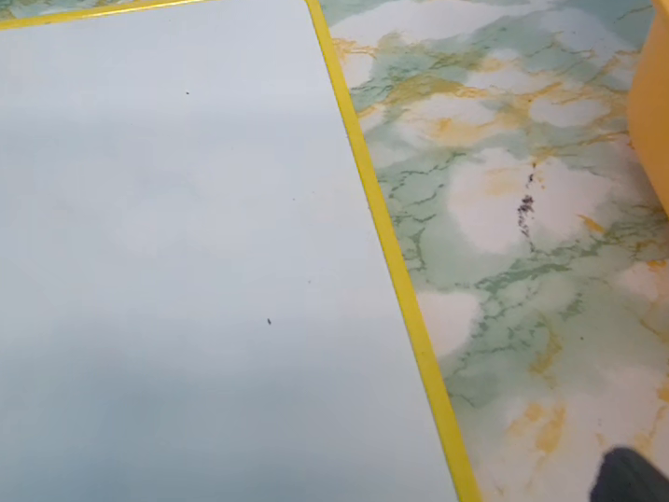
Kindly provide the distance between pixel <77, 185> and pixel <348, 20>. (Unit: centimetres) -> about 14.5 cm
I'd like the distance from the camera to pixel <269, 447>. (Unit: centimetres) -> about 18.4 cm
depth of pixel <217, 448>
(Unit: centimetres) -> about 18.3 cm
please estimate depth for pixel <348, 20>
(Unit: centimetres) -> about 29.0 cm
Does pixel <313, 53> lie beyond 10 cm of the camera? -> yes
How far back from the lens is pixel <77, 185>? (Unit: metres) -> about 0.228 m
